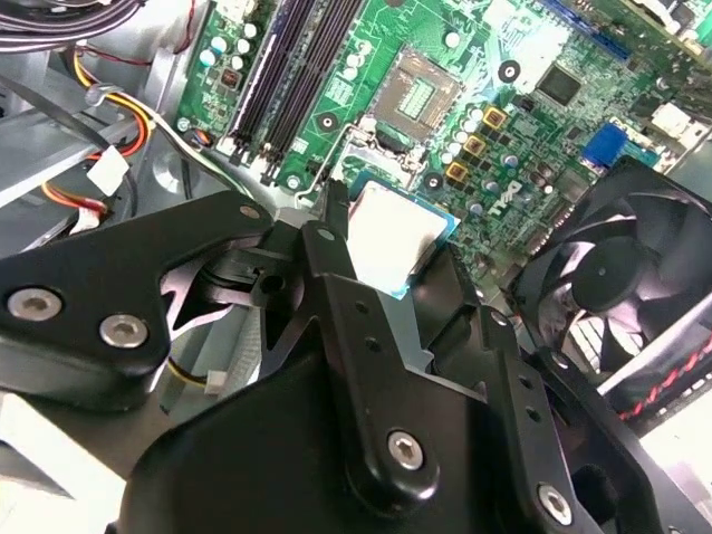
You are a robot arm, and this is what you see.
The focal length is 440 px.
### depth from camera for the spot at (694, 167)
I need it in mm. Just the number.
223

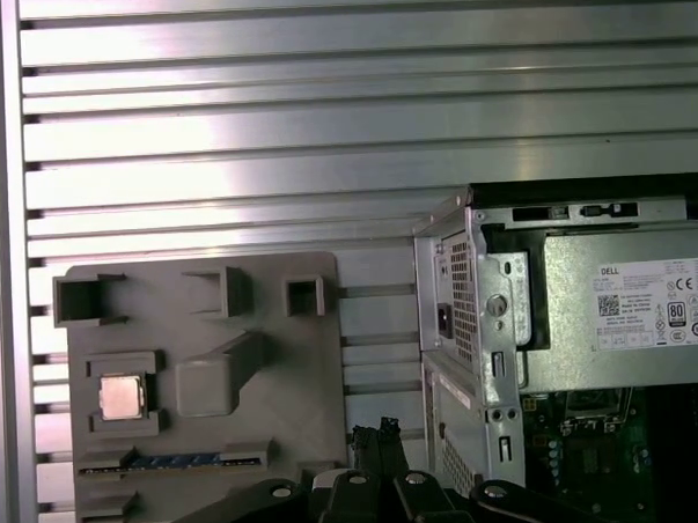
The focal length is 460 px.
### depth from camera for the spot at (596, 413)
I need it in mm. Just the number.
356

